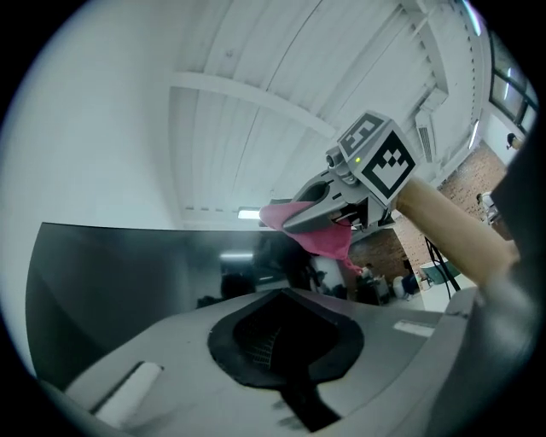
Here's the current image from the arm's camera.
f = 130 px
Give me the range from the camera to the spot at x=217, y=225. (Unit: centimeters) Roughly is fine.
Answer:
210 centimeters.
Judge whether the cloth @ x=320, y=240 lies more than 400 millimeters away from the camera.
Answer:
No.
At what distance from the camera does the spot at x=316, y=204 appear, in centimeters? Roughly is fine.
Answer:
17 centimeters.
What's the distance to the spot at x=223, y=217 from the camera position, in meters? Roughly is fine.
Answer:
2.02 meters.
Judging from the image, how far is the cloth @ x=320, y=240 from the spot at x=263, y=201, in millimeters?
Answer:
1866 millimeters.
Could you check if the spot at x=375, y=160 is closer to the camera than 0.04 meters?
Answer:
No.
